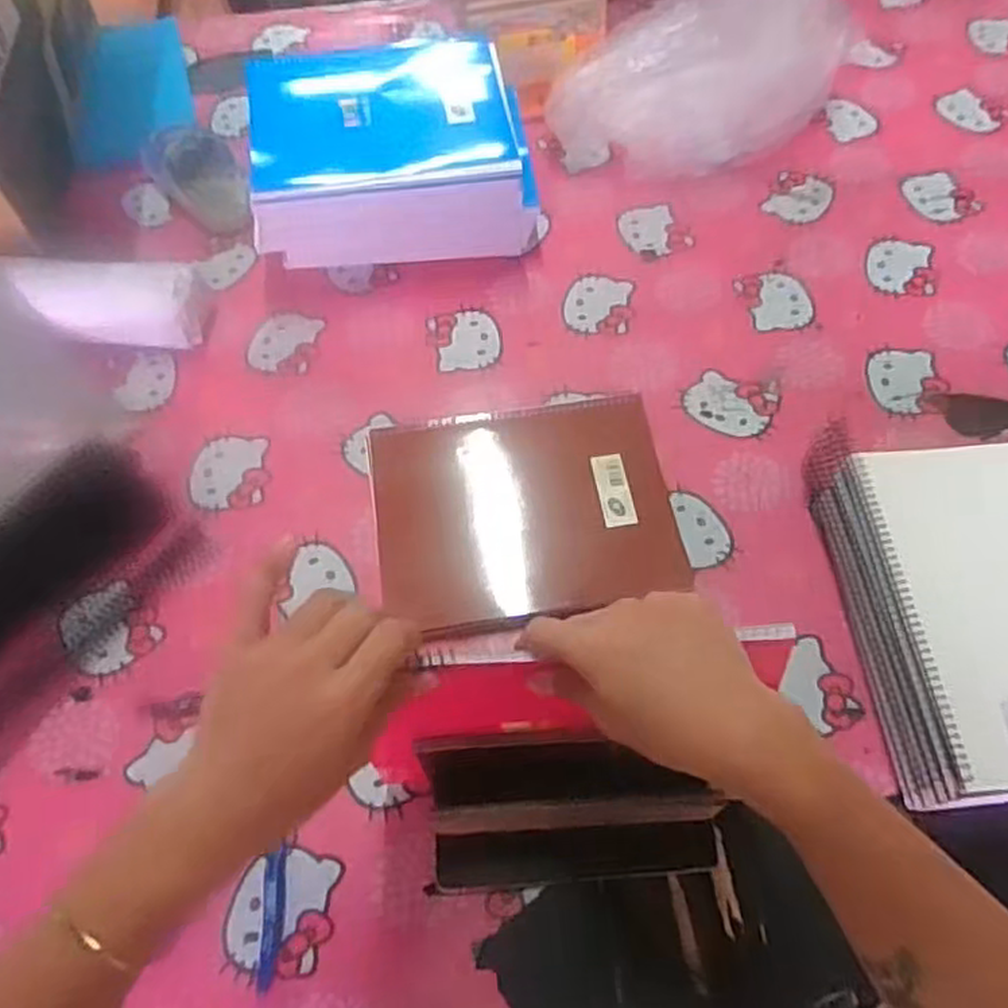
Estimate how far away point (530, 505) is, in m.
0.705
